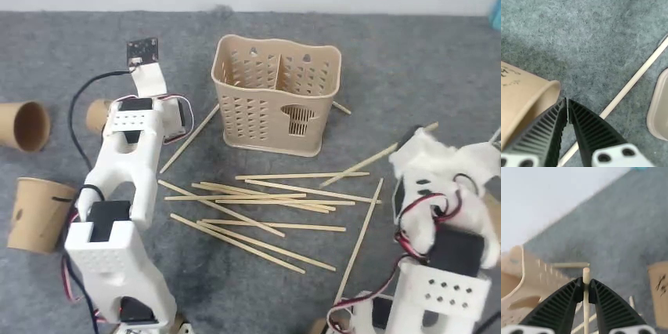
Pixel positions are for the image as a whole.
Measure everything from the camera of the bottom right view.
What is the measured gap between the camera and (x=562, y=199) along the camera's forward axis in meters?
0.479

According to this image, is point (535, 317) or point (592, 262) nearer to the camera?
point (535, 317)

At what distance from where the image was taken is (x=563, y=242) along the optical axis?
16.25 inches

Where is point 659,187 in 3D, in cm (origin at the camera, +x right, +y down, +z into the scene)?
(17.1, -14.3, 34.9)

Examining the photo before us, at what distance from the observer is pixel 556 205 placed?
486 millimetres

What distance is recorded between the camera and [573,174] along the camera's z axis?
0.443 metres

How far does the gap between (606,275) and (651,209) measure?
0.572ft

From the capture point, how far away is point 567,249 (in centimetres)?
39.5

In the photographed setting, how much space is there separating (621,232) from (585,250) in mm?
94

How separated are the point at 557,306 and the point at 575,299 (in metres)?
0.020

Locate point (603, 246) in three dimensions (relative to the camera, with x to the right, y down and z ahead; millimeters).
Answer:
(42, -9, 349)

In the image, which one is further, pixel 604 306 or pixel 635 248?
pixel 635 248

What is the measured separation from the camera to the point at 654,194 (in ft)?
1.140

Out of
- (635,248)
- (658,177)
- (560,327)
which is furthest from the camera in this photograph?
(658,177)

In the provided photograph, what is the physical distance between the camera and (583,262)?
0.355m

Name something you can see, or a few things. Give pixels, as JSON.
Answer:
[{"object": "pale wooden chopstick", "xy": [586, 274]}]

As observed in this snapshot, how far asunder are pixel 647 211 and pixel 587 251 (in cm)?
15.9

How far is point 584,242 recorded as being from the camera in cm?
37.9
